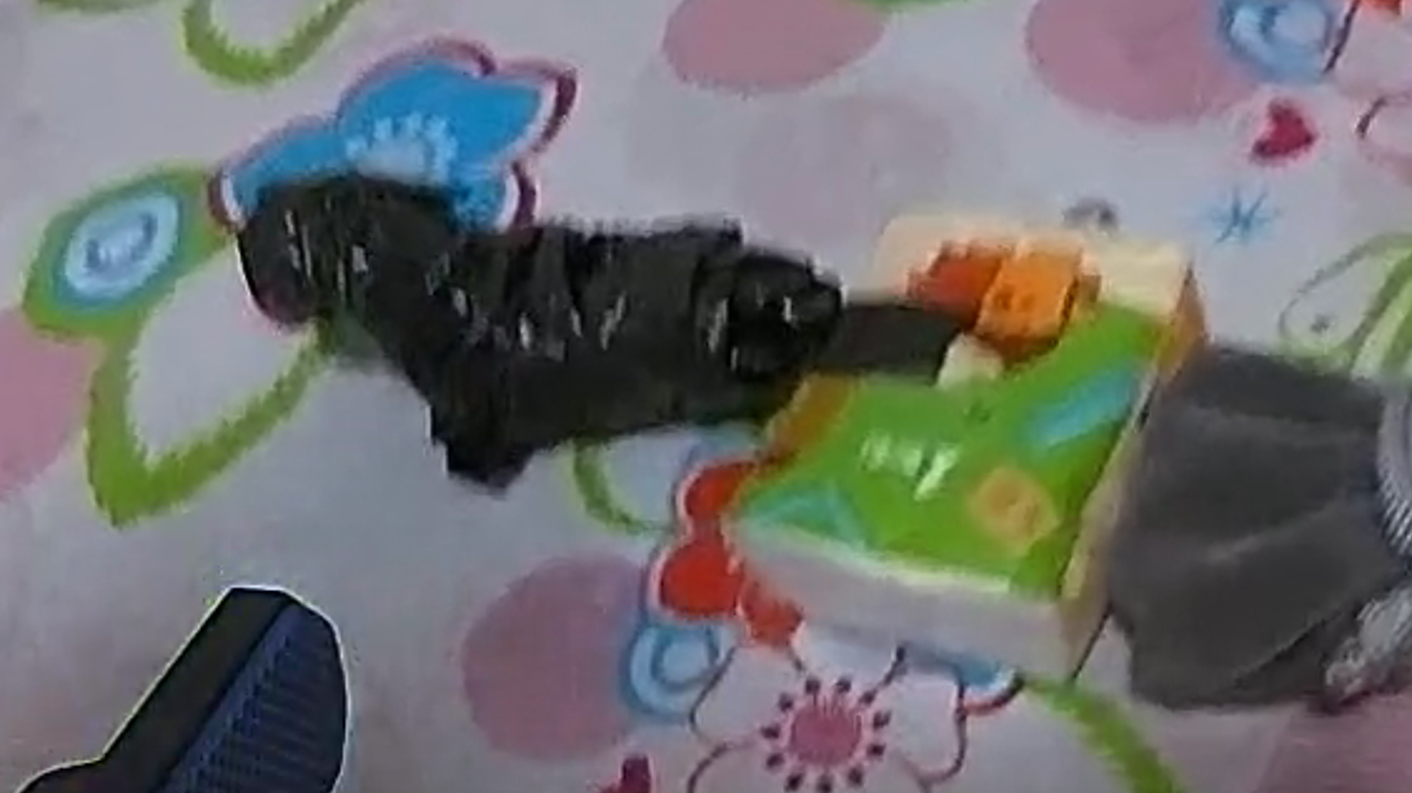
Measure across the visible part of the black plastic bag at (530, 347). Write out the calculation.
True size ≈ 4.4 cm
Opposite edges: (514, 472), (546, 224)
Size in the image = √((546 - 514)² + (472 - 224)²) = 250 px
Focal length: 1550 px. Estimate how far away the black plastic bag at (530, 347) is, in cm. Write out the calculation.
Distance from the camera = focal length · true size / size in the image = 1550 · 4.4 / 250 = 27.3 cm
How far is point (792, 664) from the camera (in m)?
0.23
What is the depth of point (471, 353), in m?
0.26
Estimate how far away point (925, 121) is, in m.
0.32
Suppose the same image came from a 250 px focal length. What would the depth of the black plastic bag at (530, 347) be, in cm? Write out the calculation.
Distance from the camera = focal length · true size / size in the image = 250 · 4.4 / 250 = 4.4 cm
